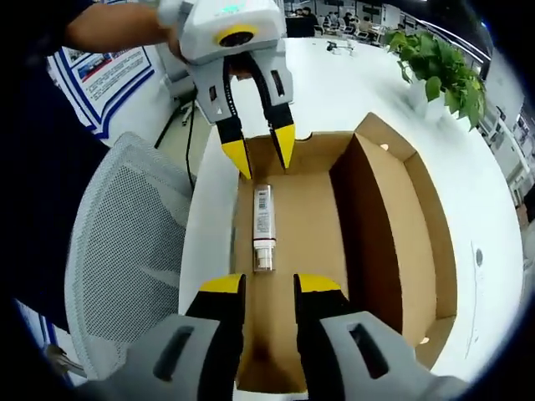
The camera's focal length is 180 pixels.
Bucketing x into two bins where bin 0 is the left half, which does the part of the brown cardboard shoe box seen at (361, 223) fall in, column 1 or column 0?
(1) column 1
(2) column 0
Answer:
(1) column 1
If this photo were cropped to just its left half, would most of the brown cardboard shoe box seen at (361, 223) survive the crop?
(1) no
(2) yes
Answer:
(1) no
